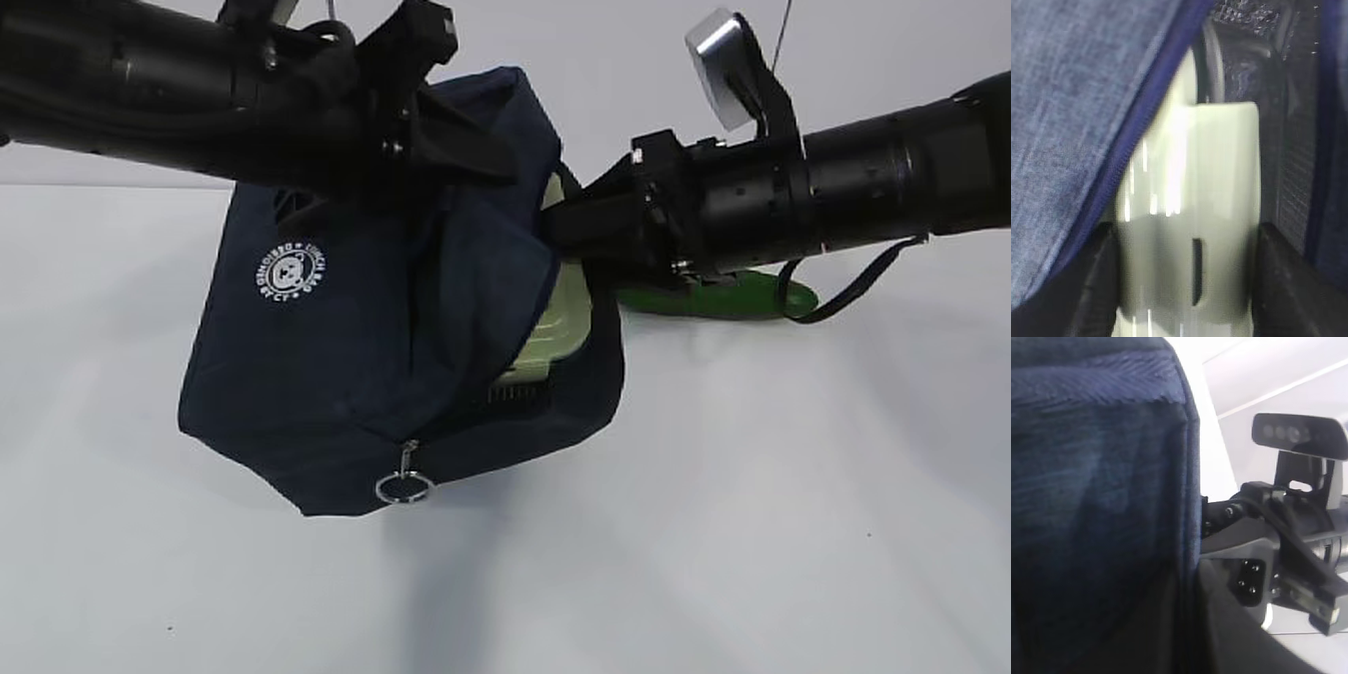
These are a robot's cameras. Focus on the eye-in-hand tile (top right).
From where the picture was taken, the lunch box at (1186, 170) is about 9.3 centimetres away.
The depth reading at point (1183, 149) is 9.2 centimetres.
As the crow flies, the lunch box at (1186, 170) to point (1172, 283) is 2.9 centimetres.
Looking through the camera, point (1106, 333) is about 9.7 centimetres away.
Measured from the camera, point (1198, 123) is 9.1 centimetres away.
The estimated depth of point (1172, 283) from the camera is 10.0 centimetres.
